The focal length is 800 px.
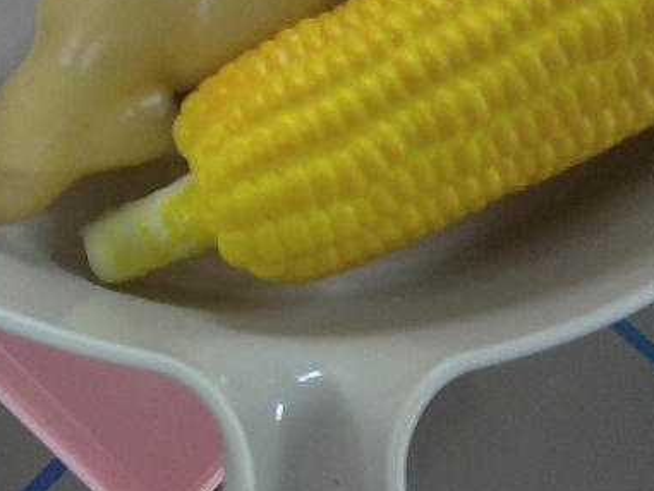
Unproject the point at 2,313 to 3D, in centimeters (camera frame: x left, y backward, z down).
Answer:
(5.1, -12.2, 1.1)

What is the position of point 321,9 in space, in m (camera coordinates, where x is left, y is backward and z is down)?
(0.001, -0.164, -0.047)

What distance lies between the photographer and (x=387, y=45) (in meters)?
0.14

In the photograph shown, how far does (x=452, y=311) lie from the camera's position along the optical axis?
0.16 meters

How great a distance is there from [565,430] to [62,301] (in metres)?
0.39

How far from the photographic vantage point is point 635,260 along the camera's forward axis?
15.4 cm

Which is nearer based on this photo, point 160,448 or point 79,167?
point 79,167

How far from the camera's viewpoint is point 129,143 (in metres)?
0.16

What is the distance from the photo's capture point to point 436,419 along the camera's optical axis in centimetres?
46.5

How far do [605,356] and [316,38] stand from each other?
0.39 meters

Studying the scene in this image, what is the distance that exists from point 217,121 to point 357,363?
0.05m

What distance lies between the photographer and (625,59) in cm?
14.5

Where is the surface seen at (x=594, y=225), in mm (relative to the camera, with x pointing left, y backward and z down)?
(-56, -175, -4)

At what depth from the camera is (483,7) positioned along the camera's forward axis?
0.14 metres

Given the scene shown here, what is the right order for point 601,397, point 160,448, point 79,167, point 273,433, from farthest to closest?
point 601,397 > point 160,448 > point 79,167 > point 273,433

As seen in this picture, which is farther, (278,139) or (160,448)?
(160,448)

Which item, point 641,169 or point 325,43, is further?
point 641,169

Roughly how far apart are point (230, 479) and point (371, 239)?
0.166 feet

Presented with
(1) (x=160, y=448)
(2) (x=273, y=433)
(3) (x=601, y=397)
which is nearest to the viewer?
(2) (x=273, y=433)

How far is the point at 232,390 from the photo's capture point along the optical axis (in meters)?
0.13

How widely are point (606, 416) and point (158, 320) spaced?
39.2 cm

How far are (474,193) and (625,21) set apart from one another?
0.04m

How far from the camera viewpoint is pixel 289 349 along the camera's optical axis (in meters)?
0.14
